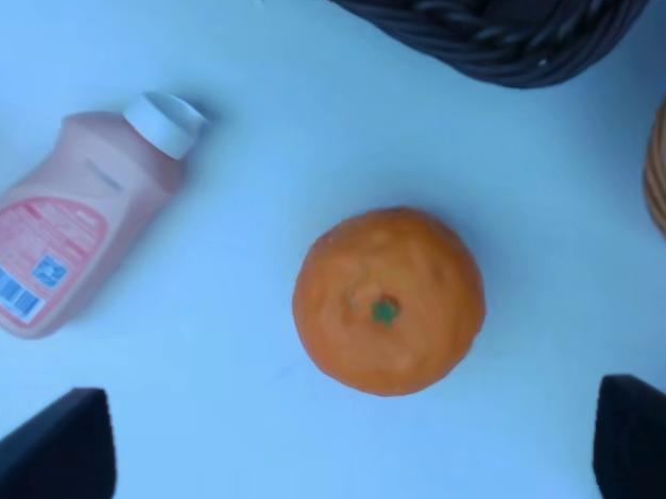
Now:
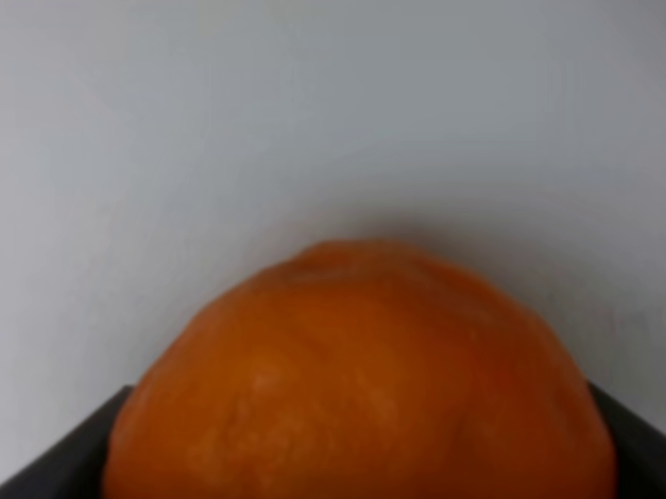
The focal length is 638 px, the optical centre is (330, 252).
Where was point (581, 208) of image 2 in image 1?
[511, 216]
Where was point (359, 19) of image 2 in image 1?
[436, 104]
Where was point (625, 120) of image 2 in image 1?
[542, 182]
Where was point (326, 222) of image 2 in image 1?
[395, 190]
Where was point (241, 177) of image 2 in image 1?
[362, 159]
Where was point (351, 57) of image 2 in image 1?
[427, 120]
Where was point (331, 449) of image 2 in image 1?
[392, 257]
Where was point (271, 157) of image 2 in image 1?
[379, 154]
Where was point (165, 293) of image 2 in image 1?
[313, 202]
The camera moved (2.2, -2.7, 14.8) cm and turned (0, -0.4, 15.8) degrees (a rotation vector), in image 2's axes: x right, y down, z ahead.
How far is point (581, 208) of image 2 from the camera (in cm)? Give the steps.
Same point in image 1: (511, 216)
Lens distortion: small
With the camera's turn undone = (511, 216) rotated by (0, 0.4, -15.8) degrees = (499, 167)
Shift in x = 499 - 581 = -82 px
Pixels from centre = 499 - 330 = 169 px
Depth = (focal length * move right - pixels from centre * move ahead) / shift = (638 * 2.2 - 169 * 14.8) / (-82) = (1403.6 - 2501.2) / (-82) = -1097.6 / (-82) = 13.4 cm
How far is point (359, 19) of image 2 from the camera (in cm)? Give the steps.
Same point in image 1: (436, 104)
Lens distortion: small
With the camera's turn undone = (436, 104) rotated by (0, 0.4, -15.8) degrees = (396, 80)
Shift in y = 80 - 19 = 61 px
Pixels from centre = 80 - 252 = -172 px
Depth = (focal length * move down - pixels from centre * move ahead) / shift = (638 * (-2.7) - (-172) * 14.8) / 61 = (-1722.6 - (-2545.6)) / 61 = 823 / 61 = 13.5 cm
